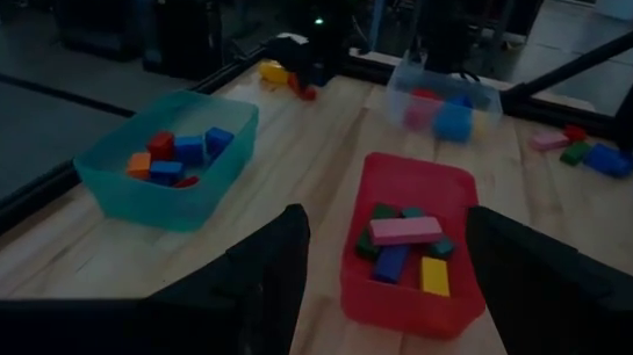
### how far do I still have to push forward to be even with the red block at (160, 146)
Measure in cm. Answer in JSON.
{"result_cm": 32.9}

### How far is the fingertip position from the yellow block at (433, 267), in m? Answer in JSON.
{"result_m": 0.286}

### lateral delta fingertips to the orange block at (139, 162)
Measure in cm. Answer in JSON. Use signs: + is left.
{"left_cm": 25.3}

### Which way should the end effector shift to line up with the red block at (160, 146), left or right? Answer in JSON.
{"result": "left"}

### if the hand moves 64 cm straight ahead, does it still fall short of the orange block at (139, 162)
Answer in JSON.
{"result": false}

